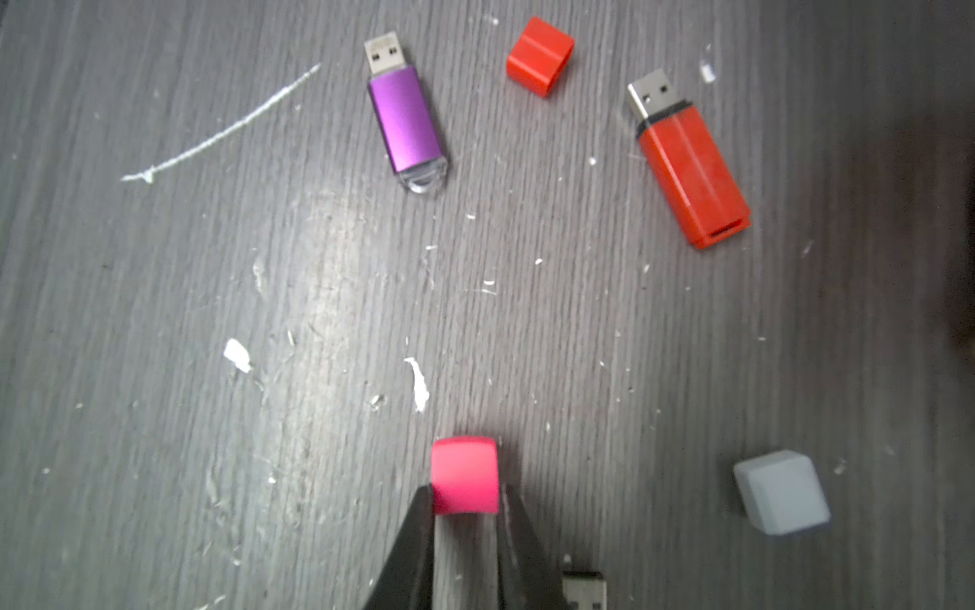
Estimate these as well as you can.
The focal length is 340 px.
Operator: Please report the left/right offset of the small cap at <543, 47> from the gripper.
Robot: right 22 millimetres
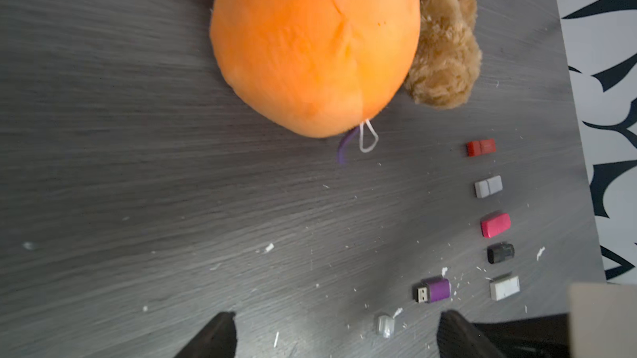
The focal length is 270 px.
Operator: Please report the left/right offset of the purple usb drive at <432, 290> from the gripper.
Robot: right 95 millimetres
